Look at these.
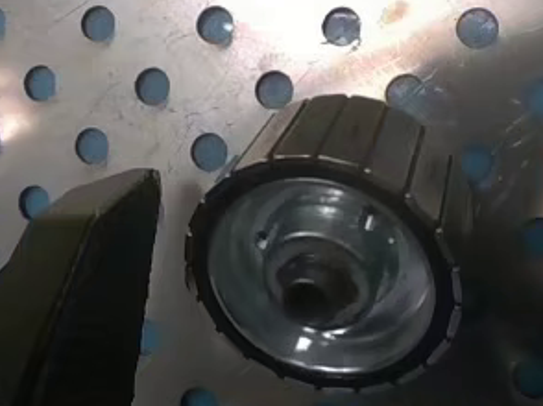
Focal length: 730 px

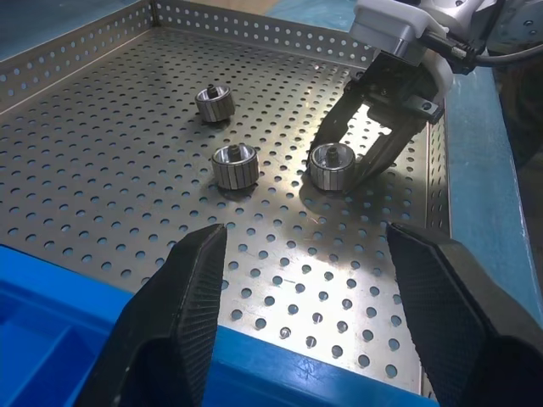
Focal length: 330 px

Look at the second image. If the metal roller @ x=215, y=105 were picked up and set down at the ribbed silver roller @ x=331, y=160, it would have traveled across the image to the right.
